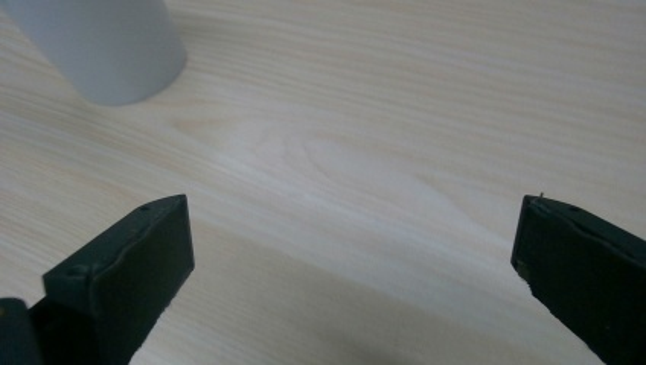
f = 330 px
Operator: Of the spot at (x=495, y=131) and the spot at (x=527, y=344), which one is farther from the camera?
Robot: The spot at (x=495, y=131).
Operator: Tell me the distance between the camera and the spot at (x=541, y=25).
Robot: 25.8 centimeters.
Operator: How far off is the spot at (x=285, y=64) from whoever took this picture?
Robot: 24.4 centimeters.
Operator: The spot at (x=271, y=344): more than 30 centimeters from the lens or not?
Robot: No.
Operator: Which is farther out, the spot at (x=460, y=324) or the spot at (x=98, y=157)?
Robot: The spot at (x=98, y=157).
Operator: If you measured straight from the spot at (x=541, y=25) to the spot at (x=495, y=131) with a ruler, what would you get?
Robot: 12.4 centimeters.
